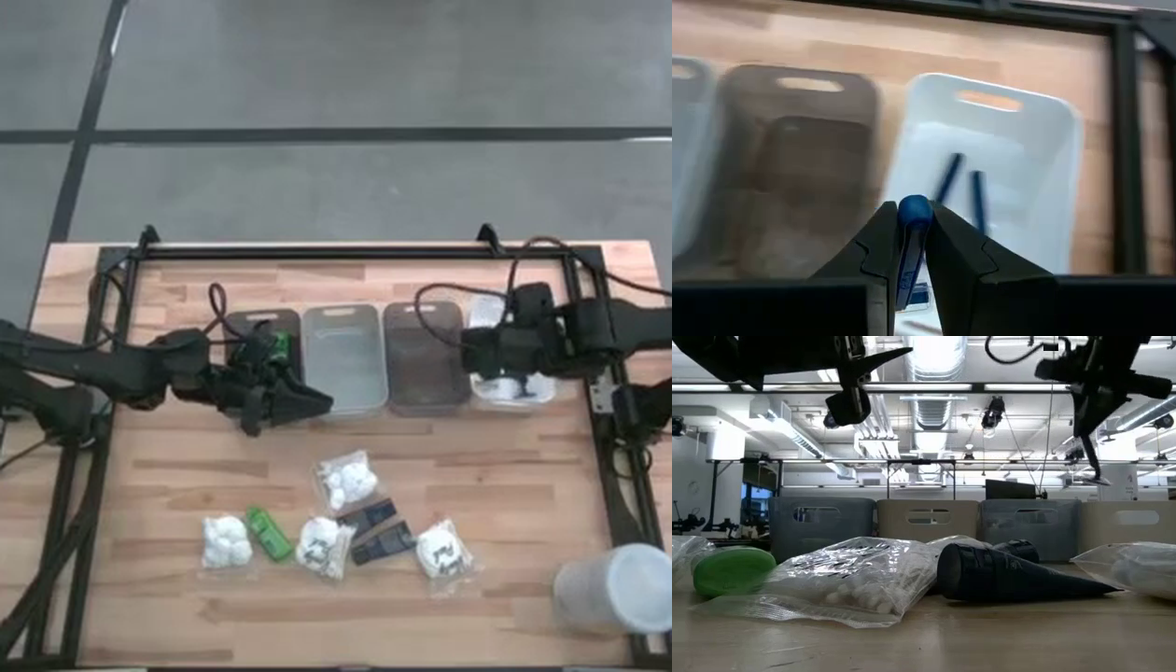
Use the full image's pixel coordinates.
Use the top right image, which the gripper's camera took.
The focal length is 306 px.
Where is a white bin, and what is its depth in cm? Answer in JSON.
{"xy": [1057, 186], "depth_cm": 24.3}
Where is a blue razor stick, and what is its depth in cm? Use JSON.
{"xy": [912, 244], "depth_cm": 9.4}
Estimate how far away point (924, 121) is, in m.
0.321
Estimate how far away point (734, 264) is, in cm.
29.6
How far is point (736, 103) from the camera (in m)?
0.279
